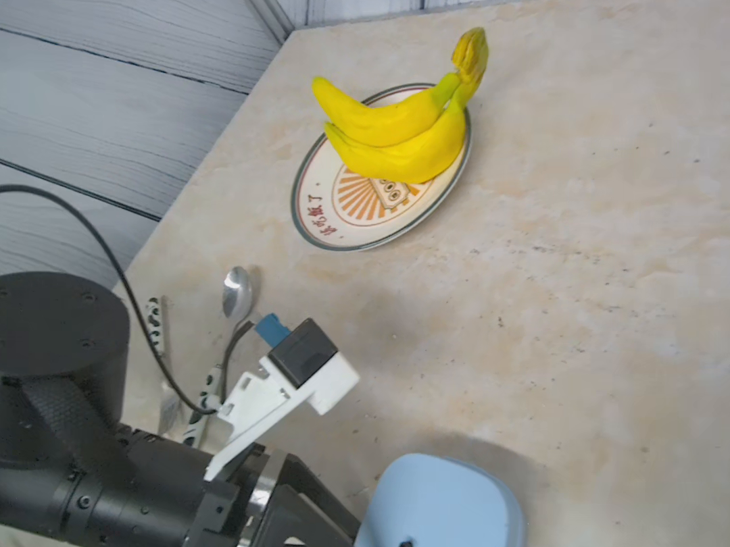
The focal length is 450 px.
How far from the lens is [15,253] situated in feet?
2.038

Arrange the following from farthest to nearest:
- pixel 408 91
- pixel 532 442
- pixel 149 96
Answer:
pixel 149 96 > pixel 408 91 > pixel 532 442

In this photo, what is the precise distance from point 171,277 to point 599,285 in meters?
0.470

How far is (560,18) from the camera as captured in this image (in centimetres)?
45.3

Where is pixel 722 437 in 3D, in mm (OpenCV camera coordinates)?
(196, 84, 213)

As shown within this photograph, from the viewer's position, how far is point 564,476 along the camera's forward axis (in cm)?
24.7

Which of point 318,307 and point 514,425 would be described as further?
point 318,307

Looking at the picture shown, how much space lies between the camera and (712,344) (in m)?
0.237

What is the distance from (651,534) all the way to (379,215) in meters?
0.315

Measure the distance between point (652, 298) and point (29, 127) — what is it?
0.681 metres

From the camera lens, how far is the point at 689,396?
23.1 centimetres

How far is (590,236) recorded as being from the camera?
1.033 feet

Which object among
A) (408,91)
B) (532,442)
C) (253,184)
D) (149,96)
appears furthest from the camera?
(149,96)

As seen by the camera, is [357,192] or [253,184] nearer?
[357,192]

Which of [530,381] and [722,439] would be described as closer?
[722,439]

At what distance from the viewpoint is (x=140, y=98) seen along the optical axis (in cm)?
68.8

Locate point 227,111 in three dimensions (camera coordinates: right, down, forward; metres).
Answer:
(-0.200, -0.226, 0.766)

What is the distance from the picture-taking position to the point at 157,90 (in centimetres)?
70.1

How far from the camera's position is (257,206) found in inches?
21.87

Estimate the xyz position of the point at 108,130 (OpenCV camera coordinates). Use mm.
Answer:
(-316, -166, 667)

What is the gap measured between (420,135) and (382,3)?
0.353m

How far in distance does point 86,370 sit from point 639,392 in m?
0.278

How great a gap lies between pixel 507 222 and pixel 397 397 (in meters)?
0.158
